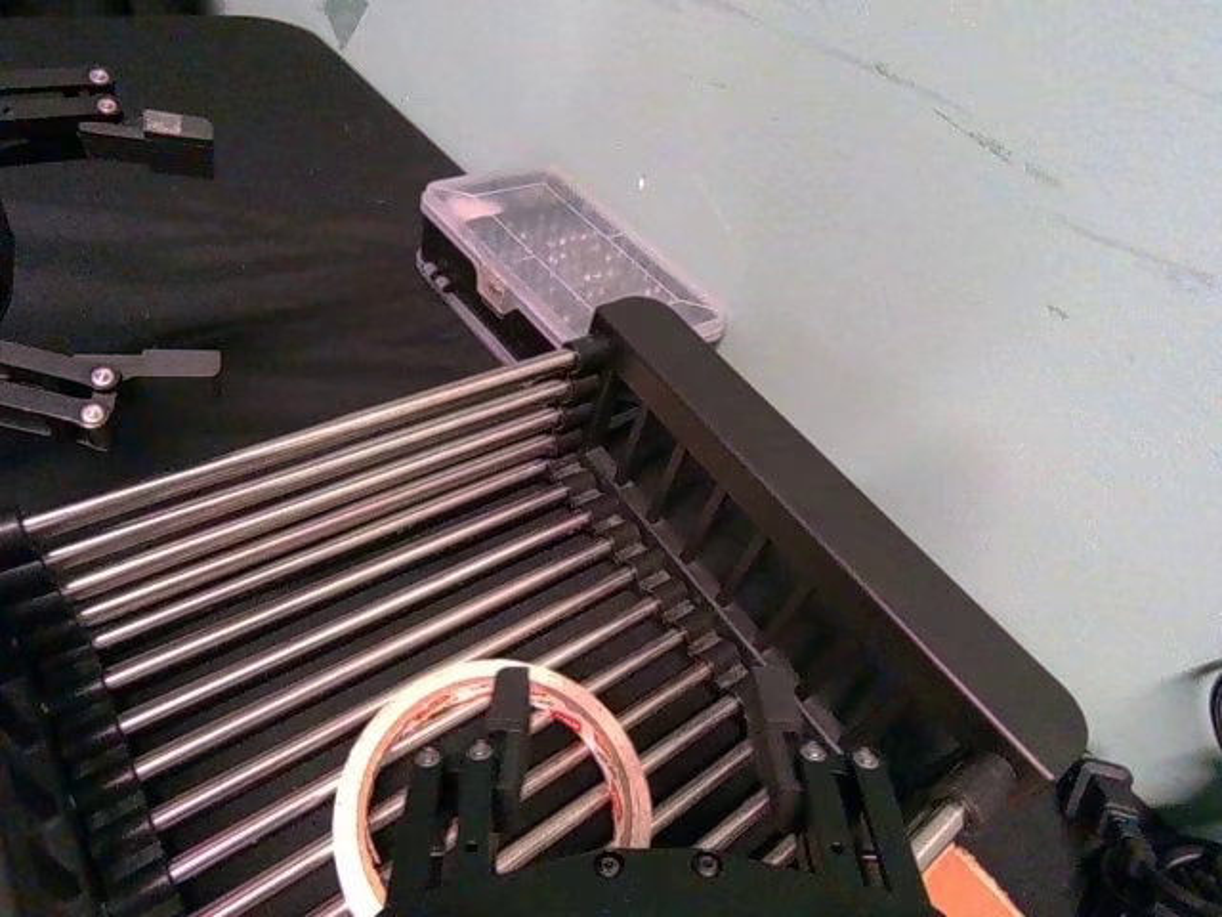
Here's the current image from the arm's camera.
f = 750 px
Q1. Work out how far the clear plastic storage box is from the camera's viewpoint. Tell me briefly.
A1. Looks like 385 millimeters.

